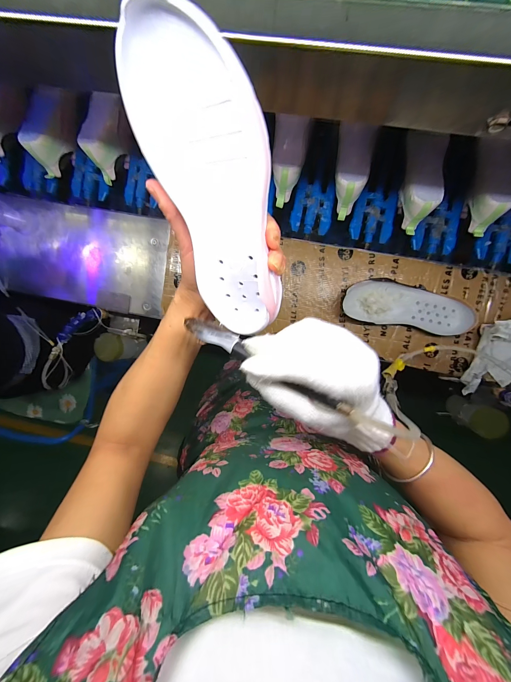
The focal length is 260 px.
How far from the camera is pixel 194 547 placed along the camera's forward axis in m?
0.17

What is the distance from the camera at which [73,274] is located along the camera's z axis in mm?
671

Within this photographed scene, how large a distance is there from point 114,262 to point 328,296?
52.5 centimetres

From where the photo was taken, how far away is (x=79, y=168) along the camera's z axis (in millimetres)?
632

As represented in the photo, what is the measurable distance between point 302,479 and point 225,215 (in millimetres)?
229

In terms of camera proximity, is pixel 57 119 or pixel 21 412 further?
pixel 21 412

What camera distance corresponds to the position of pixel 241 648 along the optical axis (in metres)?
0.13

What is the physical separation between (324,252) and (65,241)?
634 millimetres

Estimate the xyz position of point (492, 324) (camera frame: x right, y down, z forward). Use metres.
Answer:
(0.486, -0.034, 0.536)

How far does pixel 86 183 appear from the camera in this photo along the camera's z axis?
0.63 meters

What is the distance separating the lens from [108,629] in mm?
126

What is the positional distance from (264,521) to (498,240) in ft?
2.45

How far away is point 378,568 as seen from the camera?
16.7cm

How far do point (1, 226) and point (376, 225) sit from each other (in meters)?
0.89

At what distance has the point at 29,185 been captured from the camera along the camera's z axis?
648 mm

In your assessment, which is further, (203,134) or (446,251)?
(446,251)

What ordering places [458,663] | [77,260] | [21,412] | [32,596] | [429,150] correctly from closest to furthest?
[458,663]
[32,596]
[429,150]
[77,260]
[21,412]

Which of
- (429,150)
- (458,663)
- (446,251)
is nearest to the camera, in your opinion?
(458,663)

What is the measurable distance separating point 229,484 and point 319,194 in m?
0.62

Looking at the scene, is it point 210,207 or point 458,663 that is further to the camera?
point 210,207

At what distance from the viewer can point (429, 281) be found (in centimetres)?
57.1

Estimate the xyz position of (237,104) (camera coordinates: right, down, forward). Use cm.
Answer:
(-1.2, -16.0, 17.8)

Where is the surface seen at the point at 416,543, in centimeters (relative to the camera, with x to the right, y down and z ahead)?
(11.8, 14.9, 19.3)
